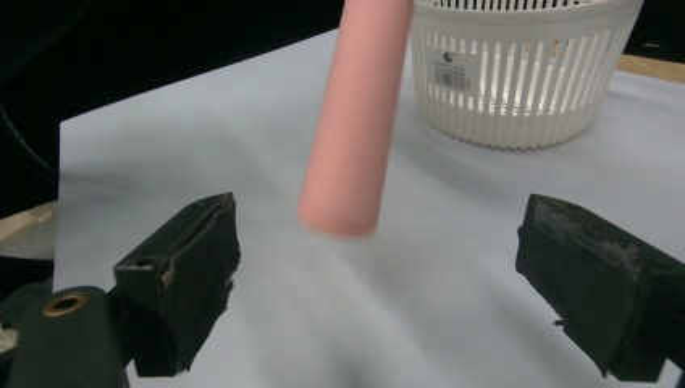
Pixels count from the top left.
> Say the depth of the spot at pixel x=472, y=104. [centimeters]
25.7 centimeters
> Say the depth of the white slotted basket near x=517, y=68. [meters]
0.225 meters
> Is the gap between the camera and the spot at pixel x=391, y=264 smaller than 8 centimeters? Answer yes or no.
no
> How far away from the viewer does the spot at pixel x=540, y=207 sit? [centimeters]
8.7 centimeters
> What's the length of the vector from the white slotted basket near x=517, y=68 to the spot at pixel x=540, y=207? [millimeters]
174 millimeters
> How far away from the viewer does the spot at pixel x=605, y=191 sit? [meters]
0.223 meters
